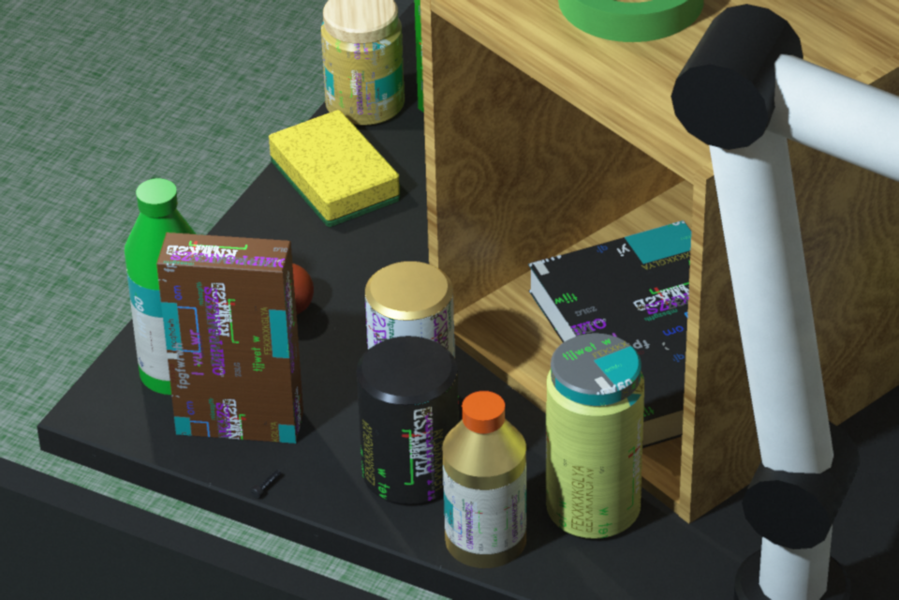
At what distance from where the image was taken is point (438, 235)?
7.301ft

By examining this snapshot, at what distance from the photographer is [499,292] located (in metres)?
2.31

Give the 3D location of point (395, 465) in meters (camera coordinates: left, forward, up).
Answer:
(0.040, 2.117, -0.122)

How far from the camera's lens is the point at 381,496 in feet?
7.04

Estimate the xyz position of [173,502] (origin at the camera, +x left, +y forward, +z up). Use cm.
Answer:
(31.8, 330.9, -23.3)

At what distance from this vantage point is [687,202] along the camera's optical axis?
2391 mm

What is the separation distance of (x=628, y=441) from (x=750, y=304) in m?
0.24

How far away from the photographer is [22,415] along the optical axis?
11.231ft

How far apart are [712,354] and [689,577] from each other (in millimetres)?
173

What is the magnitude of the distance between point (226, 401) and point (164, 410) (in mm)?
74

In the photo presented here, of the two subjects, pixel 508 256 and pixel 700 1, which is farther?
pixel 508 256

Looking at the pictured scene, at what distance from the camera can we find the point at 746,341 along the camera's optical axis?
188.0 centimetres

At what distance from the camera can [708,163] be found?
6.314ft

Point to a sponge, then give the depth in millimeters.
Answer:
(334,168), 2407 millimeters

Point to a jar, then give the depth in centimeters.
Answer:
(595, 435), 204.0 centimeters

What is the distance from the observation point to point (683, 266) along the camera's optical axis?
7.498 ft

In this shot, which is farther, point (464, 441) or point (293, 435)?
point (293, 435)

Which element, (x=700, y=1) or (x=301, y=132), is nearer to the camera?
(x=700, y=1)

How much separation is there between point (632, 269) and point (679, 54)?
0.30 metres
